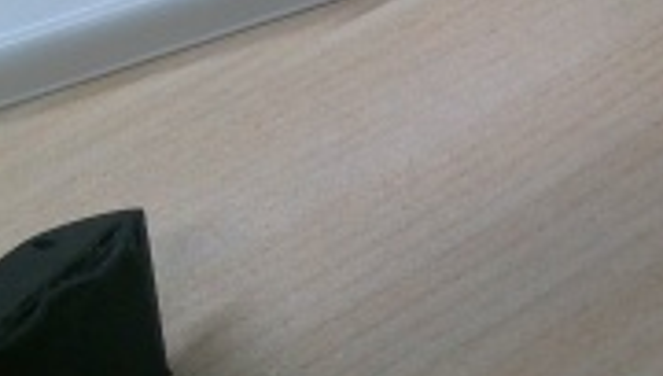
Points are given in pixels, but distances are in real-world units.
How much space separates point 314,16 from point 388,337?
0.169ft

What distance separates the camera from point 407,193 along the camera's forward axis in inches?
4.22

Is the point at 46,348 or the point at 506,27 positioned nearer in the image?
the point at 46,348

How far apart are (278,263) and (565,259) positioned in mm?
37

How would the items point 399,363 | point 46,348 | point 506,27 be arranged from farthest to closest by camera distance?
point 506,27 → point 399,363 → point 46,348

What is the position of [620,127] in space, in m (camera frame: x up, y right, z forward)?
(0.009, 0.040, 0.107)

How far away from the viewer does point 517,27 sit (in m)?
0.117

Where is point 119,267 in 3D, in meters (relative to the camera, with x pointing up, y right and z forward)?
(-0.008, -0.020, 0.081)

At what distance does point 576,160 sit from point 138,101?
2.48 inches

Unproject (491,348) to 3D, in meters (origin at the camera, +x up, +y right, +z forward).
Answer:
(-0.020, 0.020, 0.096)

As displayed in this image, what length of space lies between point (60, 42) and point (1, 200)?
0.023 metres

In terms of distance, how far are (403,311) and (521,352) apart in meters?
0.016

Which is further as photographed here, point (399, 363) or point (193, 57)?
point (193, 57)

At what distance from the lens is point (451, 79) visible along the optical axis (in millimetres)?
115

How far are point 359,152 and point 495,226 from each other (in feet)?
0.071

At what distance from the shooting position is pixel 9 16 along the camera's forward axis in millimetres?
119

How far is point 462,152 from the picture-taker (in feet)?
0.356

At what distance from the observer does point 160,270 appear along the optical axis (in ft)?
0.355

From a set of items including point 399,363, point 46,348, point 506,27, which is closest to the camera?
point 46,348

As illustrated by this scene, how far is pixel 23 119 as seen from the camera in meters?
0.122

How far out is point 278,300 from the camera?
10.3 centimetres

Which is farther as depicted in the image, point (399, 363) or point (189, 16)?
point (189, 16)

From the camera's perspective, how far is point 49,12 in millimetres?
118
